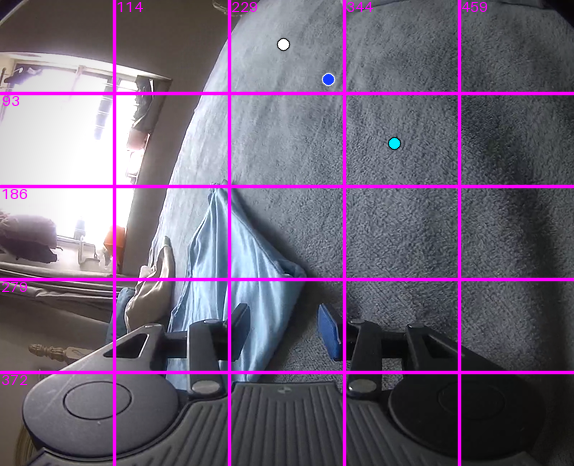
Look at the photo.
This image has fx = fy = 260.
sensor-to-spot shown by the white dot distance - 0.29 m.
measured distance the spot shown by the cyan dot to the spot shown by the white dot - 0.27 m.
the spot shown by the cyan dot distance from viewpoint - 0.14 m.
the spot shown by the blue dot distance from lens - 0.20 m.
